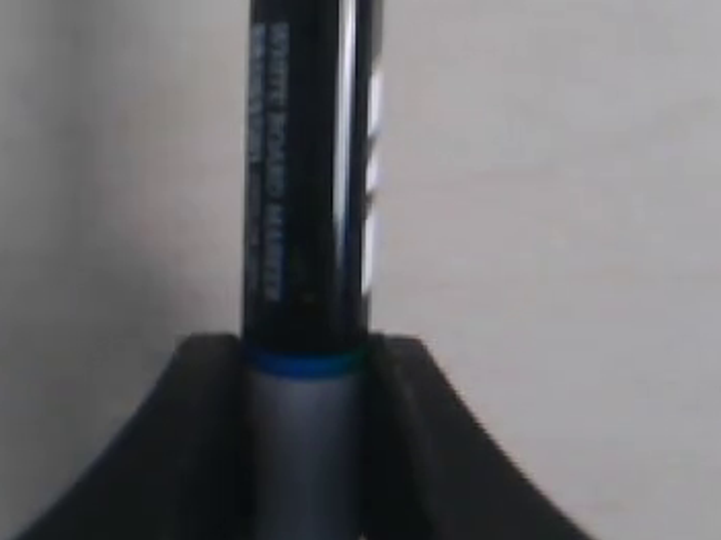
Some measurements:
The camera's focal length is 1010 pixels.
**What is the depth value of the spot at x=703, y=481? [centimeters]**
Depth: 15.5 centimeters.

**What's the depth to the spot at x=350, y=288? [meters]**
Somewhere near 0.109 meters.

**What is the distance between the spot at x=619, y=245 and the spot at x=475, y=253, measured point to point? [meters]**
Best guess: 0.020 meters.

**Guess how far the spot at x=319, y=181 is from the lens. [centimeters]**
Its depth is about 10.4 centimeters.

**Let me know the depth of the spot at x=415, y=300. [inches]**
5.7 inches.

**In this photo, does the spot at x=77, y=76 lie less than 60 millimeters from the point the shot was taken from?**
No.

